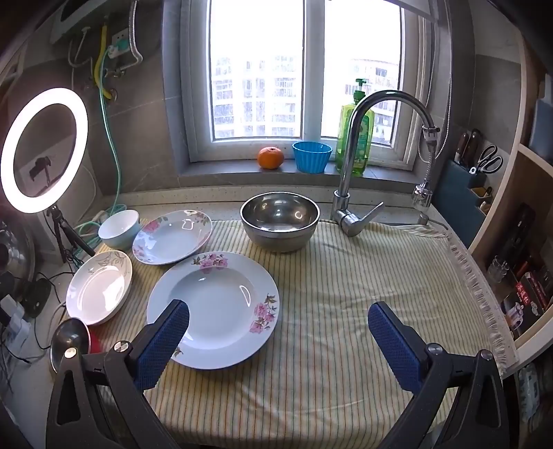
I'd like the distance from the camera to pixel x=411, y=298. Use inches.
12.6in from the camera.
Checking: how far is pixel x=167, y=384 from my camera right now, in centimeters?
It's roughly 21.2cm from the lens.
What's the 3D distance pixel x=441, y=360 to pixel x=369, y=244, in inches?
Around 15.5in.
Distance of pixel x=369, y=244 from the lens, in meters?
0.423m or so.
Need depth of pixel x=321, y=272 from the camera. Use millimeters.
Around 370mm.
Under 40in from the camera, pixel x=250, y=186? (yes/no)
yes
